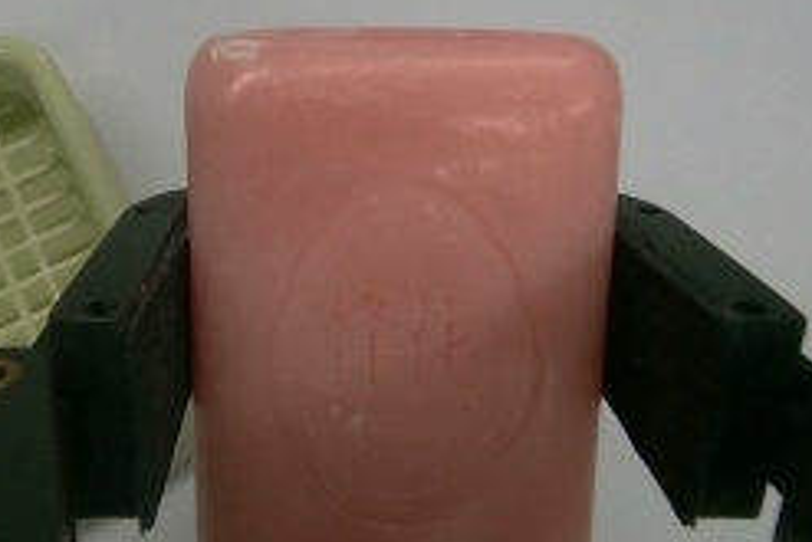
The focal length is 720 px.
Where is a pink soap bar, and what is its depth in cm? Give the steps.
Pixel: (402, 165)
Endpoints: (195, 312), (603, 312)
Span in pixels = 603 - 195 = 408 px
Physical span: about 4.8 cm
Depth = focal length * physical span / span in pixels = 720 * 4.8 / 408 = 8.5 cm
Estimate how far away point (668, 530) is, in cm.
17.9
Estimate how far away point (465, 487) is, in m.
0.082
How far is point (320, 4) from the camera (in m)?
0.240
